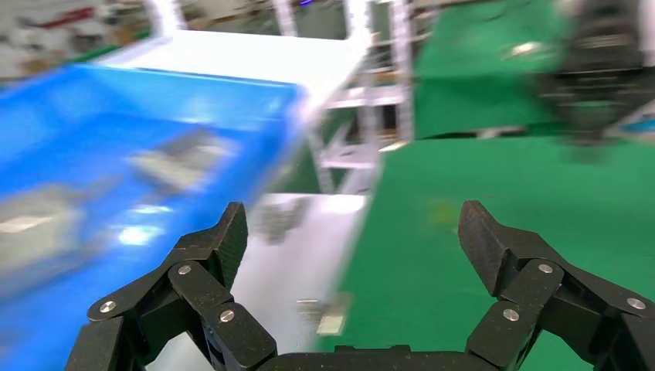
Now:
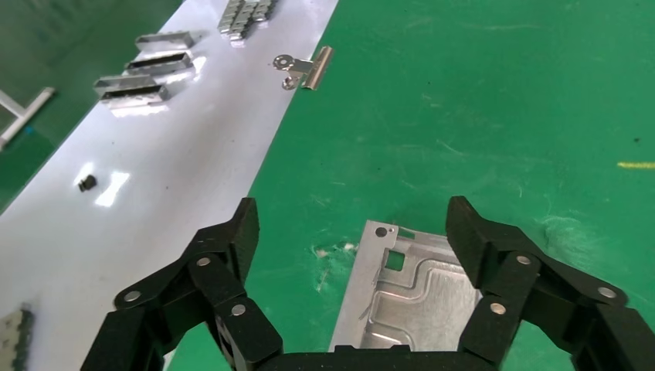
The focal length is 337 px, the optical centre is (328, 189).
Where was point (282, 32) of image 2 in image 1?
[308, 240]
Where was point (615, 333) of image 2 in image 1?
on the gripper
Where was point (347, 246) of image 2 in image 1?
out of view
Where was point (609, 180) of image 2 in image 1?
out of view
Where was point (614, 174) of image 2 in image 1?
out of view
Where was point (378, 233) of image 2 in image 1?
out of view
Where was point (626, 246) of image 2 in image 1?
out of view
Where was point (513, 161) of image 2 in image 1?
out of view
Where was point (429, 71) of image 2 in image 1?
[423, 328]
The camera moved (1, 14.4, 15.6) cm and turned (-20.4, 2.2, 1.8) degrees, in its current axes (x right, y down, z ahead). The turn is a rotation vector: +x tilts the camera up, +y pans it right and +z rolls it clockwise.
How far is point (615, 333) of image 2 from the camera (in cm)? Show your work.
Same point in image 1: it moves with the camera, so can't triangulate
Depth ≈ 8.2 cm
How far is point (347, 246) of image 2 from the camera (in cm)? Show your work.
Same point in image 1: out of view, so can't triangulate
Depth ≈ 27.3 cm
